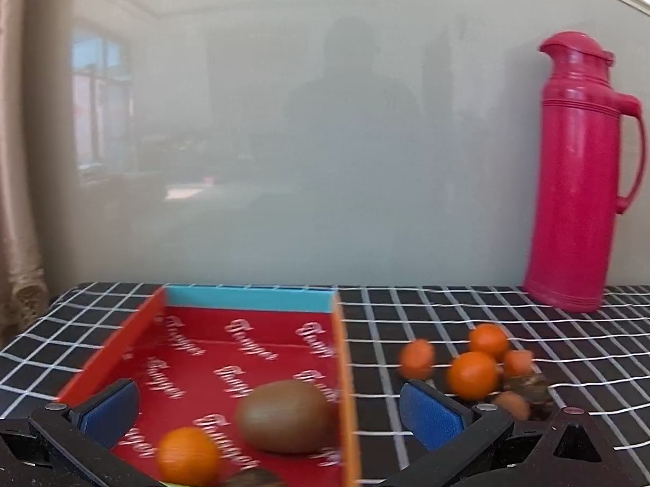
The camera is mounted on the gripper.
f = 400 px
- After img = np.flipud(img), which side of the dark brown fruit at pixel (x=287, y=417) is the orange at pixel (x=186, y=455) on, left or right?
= left
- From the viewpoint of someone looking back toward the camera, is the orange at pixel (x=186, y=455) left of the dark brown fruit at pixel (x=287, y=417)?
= no
